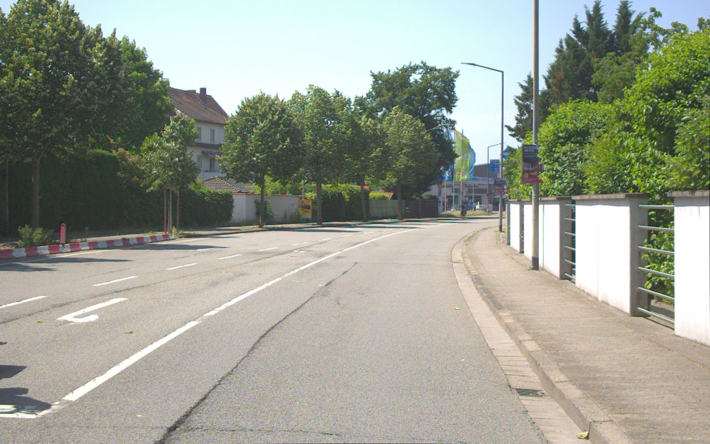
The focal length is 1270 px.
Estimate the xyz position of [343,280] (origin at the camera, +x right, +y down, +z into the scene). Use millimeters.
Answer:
(-182, 1241, 25047)

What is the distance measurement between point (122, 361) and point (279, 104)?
184ft

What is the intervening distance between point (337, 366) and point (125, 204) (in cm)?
4805

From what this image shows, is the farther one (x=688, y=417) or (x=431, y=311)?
(x=431, y=311)

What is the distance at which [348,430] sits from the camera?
8.75 metres

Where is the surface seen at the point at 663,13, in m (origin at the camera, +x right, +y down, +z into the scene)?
(18.04, -11.75, 73.56)

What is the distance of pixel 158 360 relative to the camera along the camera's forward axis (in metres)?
12.2

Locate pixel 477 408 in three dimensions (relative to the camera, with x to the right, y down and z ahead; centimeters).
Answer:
(98, 149, 996)

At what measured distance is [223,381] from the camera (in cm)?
1089

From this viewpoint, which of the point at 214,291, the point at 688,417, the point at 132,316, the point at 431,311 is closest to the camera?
the point at 688,417

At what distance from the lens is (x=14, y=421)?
875 cm

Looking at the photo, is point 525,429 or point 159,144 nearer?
point 525,429

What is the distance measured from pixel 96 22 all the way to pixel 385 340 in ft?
103

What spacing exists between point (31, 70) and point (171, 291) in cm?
2369

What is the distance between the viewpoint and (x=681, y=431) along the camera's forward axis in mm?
8468

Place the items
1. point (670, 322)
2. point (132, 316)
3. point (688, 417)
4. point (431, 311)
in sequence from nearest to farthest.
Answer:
point (688, 417) < point (670, 322) < point (132, 316) < point (431, 311)

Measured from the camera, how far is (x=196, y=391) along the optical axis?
10.2 metres

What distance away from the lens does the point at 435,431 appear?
897 centimetres

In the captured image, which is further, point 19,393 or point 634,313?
point 634,313

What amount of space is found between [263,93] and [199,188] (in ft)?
20.2

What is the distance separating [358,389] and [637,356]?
10.4ft

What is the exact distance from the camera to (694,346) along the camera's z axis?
1310 centimetres

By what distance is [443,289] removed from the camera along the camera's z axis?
74.9ft
